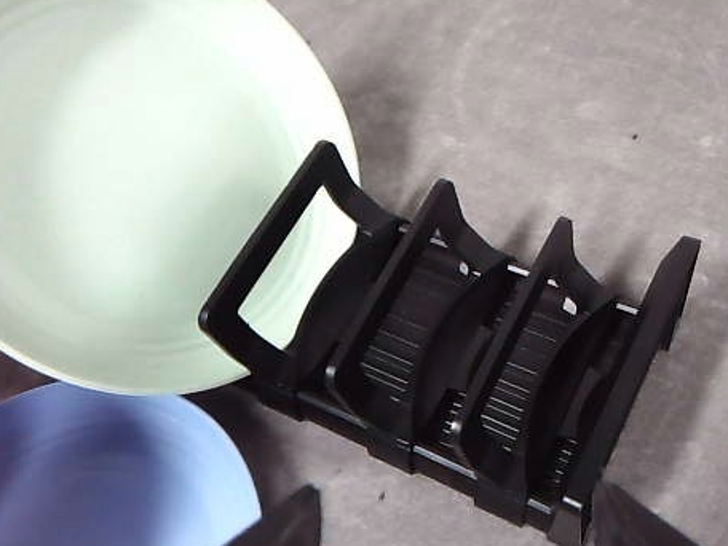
Operator: I need the distance between the fingertips and the rack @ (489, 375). [cm]
Robot: 14.8 centimeters
Operator: How far apart are the fingertips and the blue plate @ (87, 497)? [cm]
Robot: 29.2 centimeters
